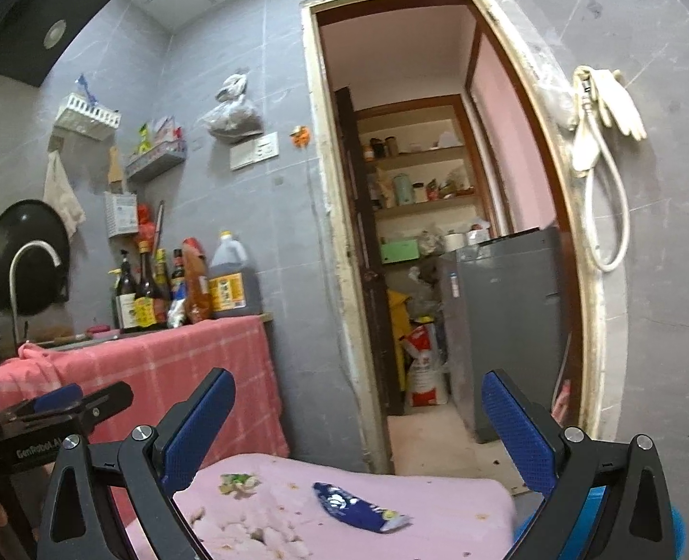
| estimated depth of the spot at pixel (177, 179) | 908 millimeters |
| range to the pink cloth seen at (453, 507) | 274 millimeters |
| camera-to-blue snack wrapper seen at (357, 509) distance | 297 millimeters |
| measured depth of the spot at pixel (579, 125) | 496 millimeters |
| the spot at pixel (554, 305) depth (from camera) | 960 millimeters |
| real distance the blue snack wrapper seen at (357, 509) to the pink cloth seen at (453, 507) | 125 millimeters |
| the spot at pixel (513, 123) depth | 1178 millimeters |
